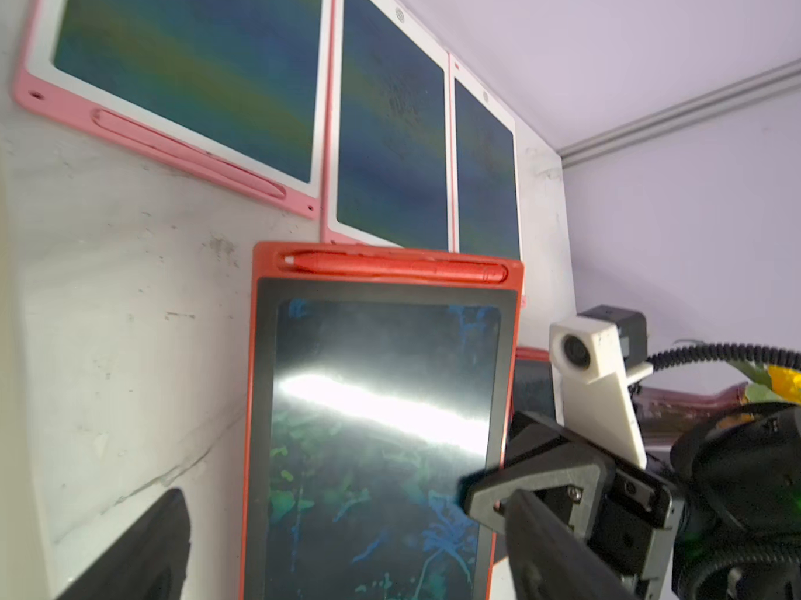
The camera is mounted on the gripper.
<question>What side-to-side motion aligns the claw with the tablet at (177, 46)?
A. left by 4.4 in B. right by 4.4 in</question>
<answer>A.</answer>
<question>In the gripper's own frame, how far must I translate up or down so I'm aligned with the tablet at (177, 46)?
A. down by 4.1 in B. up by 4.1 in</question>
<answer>B.</answer>
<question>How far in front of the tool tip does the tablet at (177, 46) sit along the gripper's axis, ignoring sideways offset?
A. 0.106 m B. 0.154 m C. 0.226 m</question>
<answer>C.</answer>
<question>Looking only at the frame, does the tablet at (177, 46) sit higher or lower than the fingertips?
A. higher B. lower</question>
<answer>A.</answer>
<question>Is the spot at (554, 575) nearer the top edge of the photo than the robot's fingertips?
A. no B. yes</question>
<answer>A.</answer>
